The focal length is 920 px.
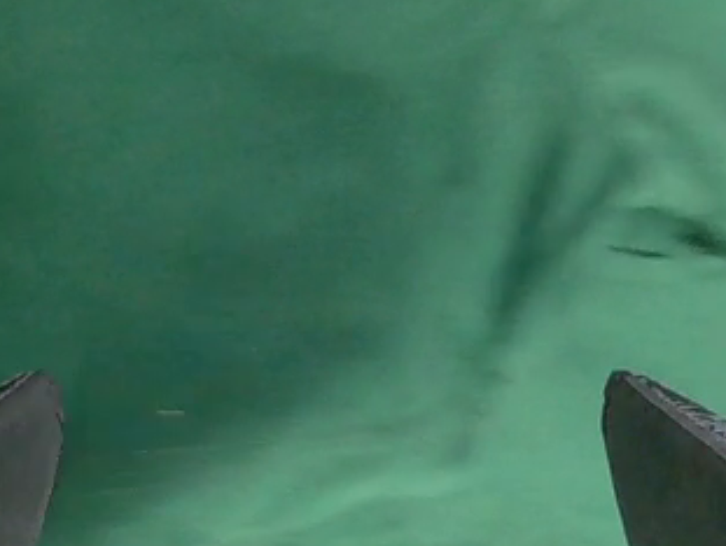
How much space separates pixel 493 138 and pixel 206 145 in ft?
0.20

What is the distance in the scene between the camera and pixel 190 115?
16.8 centimetres

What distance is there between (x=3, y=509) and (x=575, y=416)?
15.8 centimetres

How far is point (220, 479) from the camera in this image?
0.677ft

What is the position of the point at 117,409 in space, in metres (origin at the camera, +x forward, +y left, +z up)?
(0.185, 0.051, -0.028)

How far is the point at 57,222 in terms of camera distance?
0.17 meters

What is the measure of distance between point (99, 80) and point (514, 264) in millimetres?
101

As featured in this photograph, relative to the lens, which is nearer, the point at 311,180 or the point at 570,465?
the point at 311,180

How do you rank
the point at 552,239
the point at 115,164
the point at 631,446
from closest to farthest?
the point at 631,446 → the point at 115,164 → the point at 552,239

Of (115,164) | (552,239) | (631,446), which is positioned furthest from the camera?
(552,239)

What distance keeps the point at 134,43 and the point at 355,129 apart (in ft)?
0.15

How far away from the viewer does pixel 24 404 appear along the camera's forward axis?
0.431 ft

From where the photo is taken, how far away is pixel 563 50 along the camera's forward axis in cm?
19.2

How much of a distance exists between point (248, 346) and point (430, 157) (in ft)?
0.18

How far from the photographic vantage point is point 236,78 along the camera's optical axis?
168 millimetres

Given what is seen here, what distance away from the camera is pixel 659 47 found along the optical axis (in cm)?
20.0

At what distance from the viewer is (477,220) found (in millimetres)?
203

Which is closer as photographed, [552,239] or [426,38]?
[426,38]

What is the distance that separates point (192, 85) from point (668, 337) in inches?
5.56

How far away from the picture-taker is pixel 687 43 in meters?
0.20

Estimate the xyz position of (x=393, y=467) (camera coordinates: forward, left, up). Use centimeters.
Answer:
(22.8, -0.7, -4.9)

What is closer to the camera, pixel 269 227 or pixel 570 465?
pixel 269 227

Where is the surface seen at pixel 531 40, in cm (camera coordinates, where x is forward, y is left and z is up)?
(18.8, -3.3, 4.7)
